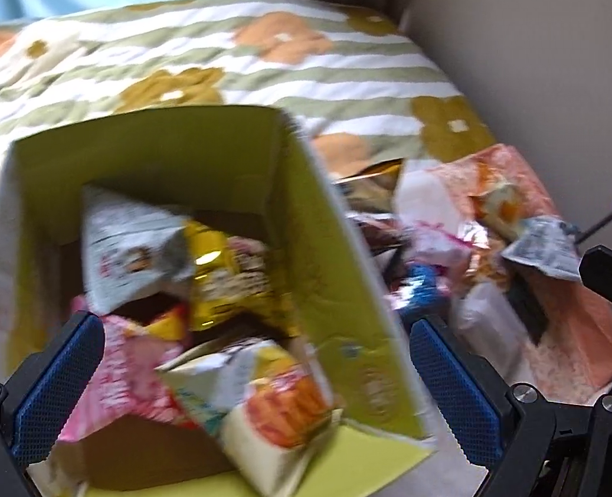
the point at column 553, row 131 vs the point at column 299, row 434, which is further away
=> The point at column 553, row 131.
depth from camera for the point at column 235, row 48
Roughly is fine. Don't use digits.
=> Eighty-five centimetres.
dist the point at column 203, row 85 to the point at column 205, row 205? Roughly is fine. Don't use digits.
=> Fifty-one centimetres.
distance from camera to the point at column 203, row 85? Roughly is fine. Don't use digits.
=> Seventy-four centimetres.
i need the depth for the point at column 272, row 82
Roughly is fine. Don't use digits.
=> Eighty centimetres.
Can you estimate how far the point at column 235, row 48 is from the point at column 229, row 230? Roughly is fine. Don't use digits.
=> Seventy-one centimetres.
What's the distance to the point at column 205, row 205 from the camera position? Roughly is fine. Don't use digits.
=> Thirty-seven centimetres.
